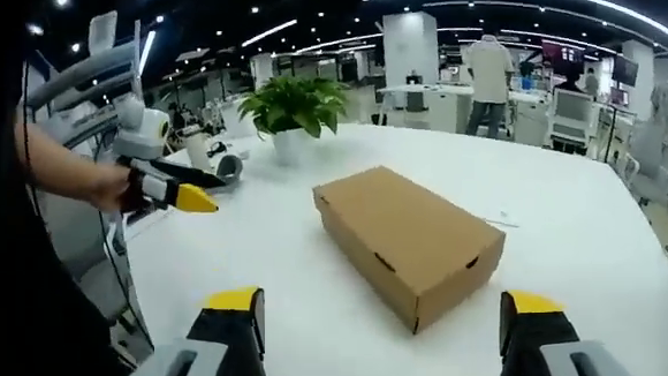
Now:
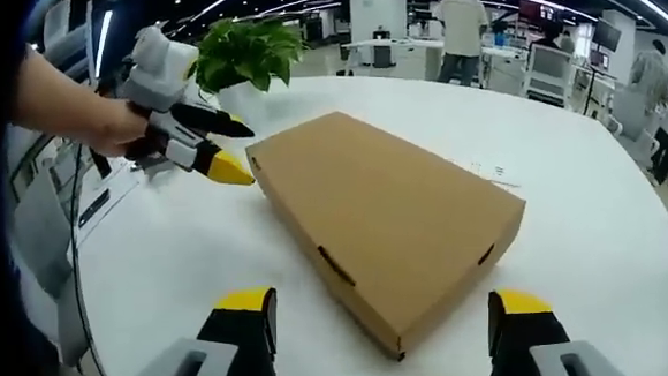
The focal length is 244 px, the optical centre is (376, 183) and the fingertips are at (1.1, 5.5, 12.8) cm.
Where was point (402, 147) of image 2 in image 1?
[423, 194]
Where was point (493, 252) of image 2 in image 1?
[479, 263]
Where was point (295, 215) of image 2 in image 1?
[356, 233]
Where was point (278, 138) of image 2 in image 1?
[338, 183]
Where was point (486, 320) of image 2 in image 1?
[496, 318]
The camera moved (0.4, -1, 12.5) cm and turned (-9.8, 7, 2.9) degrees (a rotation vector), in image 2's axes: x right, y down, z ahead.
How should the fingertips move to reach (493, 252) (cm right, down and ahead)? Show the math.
Same point in image 1: (479, 263)
Lens distortion: large, but it has little effect on this depth
With the camera's turn undone = (479, 263) rotated by (9.8, -7, -2.9) degrees = (445, 212)
Parallax in x = 445 − 493 = -48 px
Pixels from centre = 445 − 376 = 69 px
Depth = (focal length × move right − pixels from centre × move ahead) ÷ parallax = (244 × 0.4 − 69 × 12.5) ÷ (-48) = (97.6 − 862.5) ÷ (-48) = -764.9 ÷ (-48) = 15.9 cm
Right of the camera ≈ 8.6 cm
Down from the camera ≈ 5.0 cm
Offset = (right, down, depth) − fingertips = (8.6, 5.0, 15.9) − (1.1, 5.5, 12.8) = (7.5, -0.5, 3.1) cm
Between the fingers? no
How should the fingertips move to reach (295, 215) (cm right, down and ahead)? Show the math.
Same point in image 1: (356, 233)
Lens distortion: too large to triangulate
Depth ≈ 18.3 cm
Right of the camera ≈ -6.3 cm
Down from the camera ≈ 2.5 cm
Offset = (right, down, depth) − fingertips = (-6.3, 2.5, 18.3) − (1.1, 5.5, 12.8) = (-7.4, -3.0, 5.5) cm
Between the fingers? no
